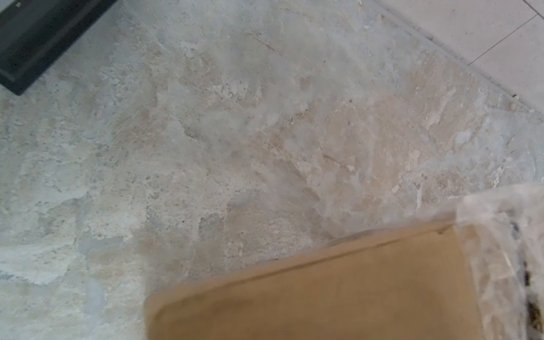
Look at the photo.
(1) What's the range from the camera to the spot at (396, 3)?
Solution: I'd say 40.4 centimetres.
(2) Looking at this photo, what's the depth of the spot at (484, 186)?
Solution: The camera is 38.3 centimetres from the spot at (484, 186).
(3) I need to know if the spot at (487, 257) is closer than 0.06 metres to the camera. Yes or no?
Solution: no
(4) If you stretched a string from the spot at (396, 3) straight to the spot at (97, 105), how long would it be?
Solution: I get 32.4 centimetres.
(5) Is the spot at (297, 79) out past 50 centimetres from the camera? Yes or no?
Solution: no
